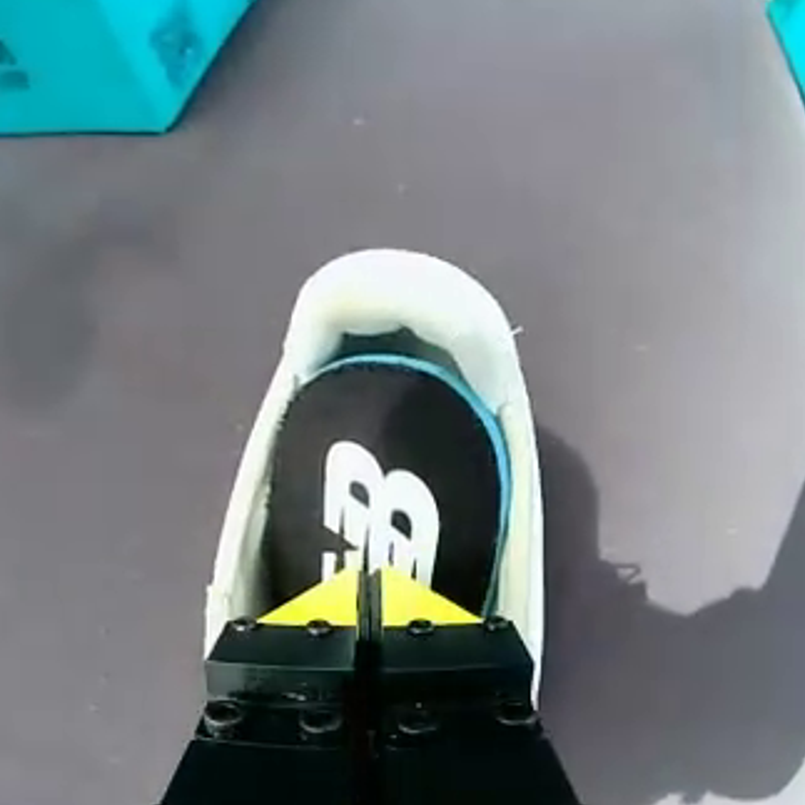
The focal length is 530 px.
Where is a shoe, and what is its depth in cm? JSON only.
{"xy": [390, 454], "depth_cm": 11.1}
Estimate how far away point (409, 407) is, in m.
0.109
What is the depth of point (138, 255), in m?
0.238
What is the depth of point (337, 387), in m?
0.114
